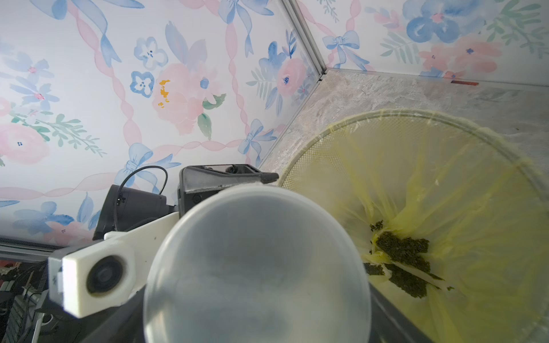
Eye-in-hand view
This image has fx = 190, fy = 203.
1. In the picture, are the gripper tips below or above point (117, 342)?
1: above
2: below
1
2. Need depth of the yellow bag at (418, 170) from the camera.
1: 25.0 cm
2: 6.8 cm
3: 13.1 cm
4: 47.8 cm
1
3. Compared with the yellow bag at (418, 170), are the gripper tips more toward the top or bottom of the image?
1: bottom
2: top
1
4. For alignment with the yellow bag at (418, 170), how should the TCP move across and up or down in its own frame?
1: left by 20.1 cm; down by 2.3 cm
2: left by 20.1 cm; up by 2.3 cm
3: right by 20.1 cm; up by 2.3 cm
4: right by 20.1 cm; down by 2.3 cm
4
